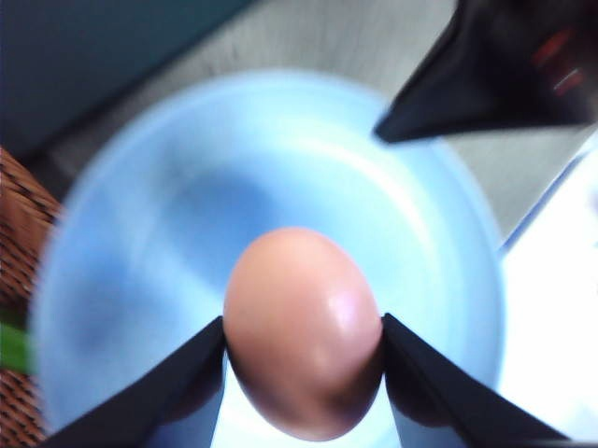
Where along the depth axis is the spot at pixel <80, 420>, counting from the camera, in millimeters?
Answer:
That's 74 millimeters.
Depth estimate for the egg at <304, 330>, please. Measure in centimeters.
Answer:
10.7 centimeters from the camera.
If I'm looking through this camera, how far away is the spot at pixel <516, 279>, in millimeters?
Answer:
Depth: 334 millimeters.
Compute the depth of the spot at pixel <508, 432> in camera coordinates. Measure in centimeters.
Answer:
I'd estimate 7.0 centimeters.
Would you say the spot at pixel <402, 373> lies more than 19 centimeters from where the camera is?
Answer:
no
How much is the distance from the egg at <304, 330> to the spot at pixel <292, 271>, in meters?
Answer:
0.016 meters
